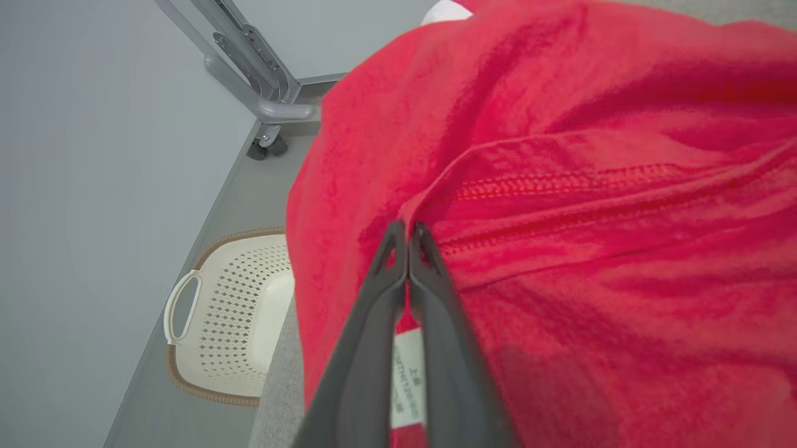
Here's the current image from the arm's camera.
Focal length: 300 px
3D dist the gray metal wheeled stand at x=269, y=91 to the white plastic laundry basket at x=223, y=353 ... 23 inches
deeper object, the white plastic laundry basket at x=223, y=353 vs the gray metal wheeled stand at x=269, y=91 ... the gray metal wheeled stand
